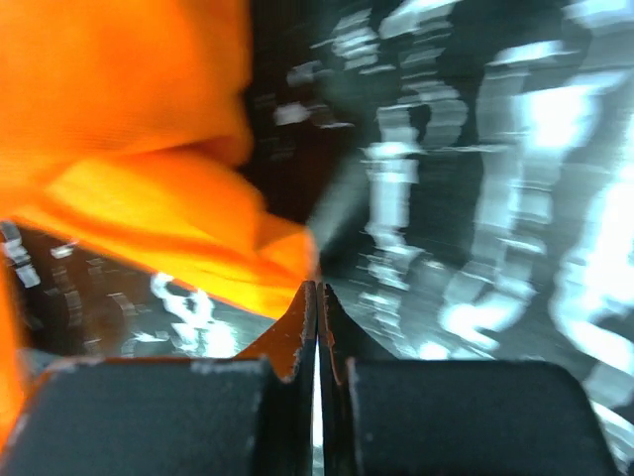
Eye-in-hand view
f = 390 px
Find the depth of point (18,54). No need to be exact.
Approximately 0.12 meters.
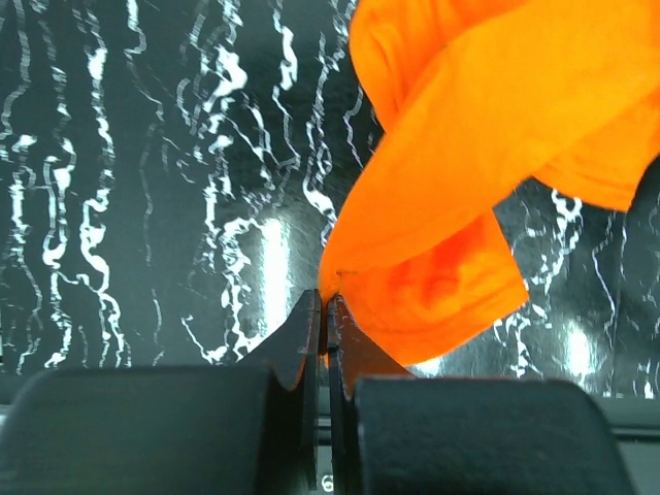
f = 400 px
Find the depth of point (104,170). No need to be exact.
Approximately 0.37 meters.
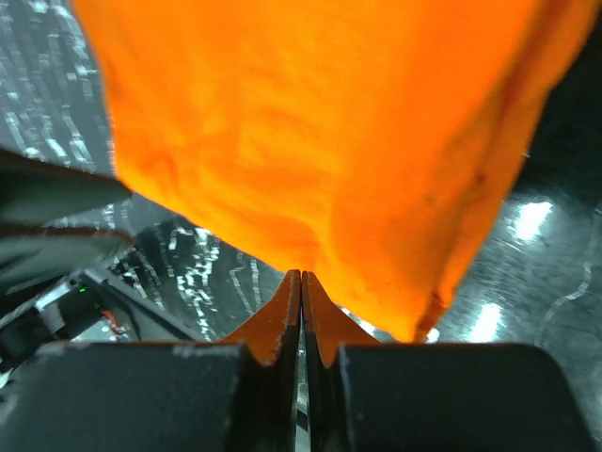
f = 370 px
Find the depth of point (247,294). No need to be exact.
Approximately 0.29 meters.
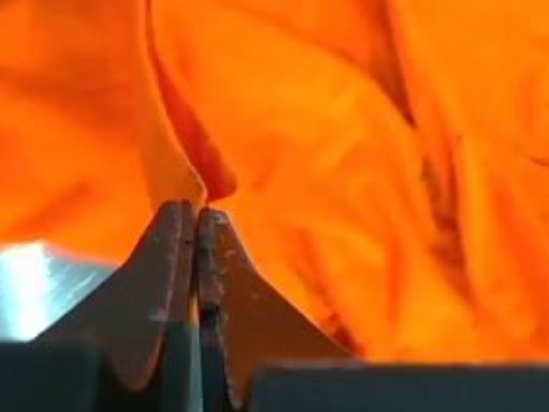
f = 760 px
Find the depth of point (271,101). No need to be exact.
Approximately 0.27 meters.
